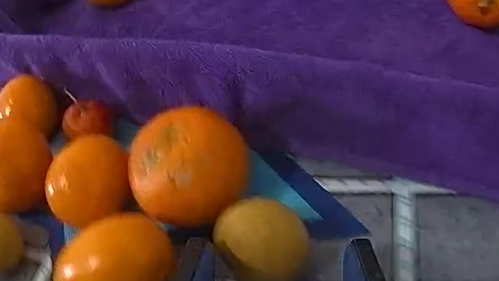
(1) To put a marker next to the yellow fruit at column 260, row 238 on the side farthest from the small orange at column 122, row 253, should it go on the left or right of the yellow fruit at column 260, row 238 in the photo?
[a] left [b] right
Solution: b
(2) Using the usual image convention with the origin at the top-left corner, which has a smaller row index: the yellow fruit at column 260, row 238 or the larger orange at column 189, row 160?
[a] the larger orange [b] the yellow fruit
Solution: a
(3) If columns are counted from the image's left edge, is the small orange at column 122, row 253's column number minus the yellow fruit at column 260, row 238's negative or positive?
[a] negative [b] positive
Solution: a
